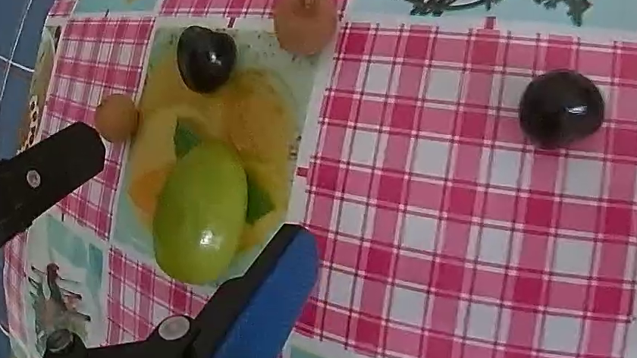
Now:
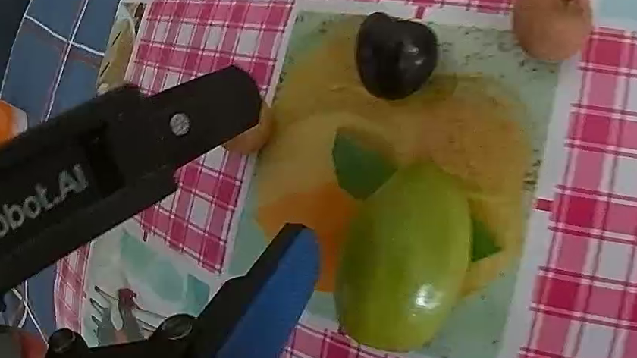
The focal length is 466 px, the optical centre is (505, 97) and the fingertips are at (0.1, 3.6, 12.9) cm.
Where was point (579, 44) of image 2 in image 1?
[329, 38]
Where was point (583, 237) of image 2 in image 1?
[329, 199]
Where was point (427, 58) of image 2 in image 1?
[225, 59]
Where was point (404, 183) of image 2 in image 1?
[194, 155]
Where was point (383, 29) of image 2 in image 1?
[193, 40]
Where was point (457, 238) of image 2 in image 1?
[230, 195]
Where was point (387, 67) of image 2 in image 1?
[196, 69]
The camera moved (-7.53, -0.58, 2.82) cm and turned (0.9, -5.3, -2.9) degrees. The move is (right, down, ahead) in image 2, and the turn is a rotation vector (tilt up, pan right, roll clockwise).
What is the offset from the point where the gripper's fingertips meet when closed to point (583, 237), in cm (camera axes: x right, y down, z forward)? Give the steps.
Match in image 1: (329, 199)
Lens distortion: too large to triangulate
Depth ≈ 13.6 cm
Right of the camera ≈ 2.4 cm
Down from the camera ≈ 4.3 cm
Offset = (right, down, depth) − fingertips = (2.4, 4.3, 13.6) − (0.1, 3.6, 12.9) = (2.3, 0.7, 0.7) cm
Would closing now pinch that exact spot? maybe
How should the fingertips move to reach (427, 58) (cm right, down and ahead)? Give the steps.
Match in image 1: (225, 59)
Lens distortion: too large to triangulate
Depth ≈ 14.8 cm
Right of the camera = (x − centre x) × depth / focal length = (427 − 505) × 14.8 / 466 = -2.5 cm
Down from the camera = (y − centre y) × depth / focal length = (58 − 97) × 14.8 / 466 = -1.2 cm
Offset = (right, down, depth) − fingertips = (-2.5, -1.2, 14.8) − (0.1, 3.6, 12.9) = (-2.6, -4.8, 1.9) cm
Would closing now pinch that exact spot? no
